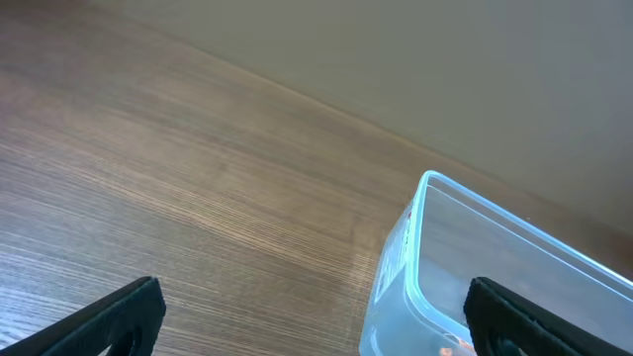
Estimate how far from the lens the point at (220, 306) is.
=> It's about 24.3 cm away.
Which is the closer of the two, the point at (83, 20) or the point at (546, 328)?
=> It looks like the point at (546, 328) is nearer.
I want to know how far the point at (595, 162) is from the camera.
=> 63.0 cm.
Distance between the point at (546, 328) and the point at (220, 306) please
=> ~22.6 cm
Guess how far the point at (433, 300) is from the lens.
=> Somewhere near 33.6 cm.
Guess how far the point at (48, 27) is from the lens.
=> Around 44.1 cm.
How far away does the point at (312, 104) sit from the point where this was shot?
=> Around 59.1 cm.
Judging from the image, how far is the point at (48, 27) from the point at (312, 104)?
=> Close to 39.9 cm.
